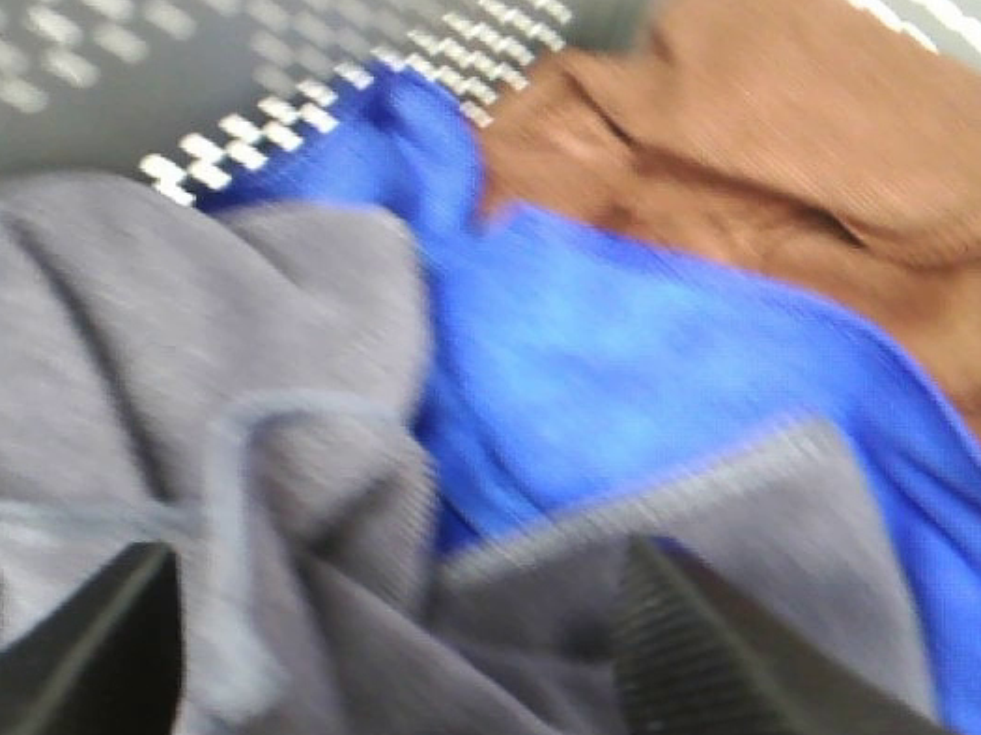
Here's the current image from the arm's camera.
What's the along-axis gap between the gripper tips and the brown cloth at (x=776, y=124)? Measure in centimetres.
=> approximately 11.9 centimetres
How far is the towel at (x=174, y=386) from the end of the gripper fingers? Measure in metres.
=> approximately 0.077 metres
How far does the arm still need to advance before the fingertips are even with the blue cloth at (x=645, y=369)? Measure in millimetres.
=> approximately 96 millimetres
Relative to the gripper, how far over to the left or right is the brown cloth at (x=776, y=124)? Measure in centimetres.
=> right by 9.0 centimetres
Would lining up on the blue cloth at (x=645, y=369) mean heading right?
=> yes
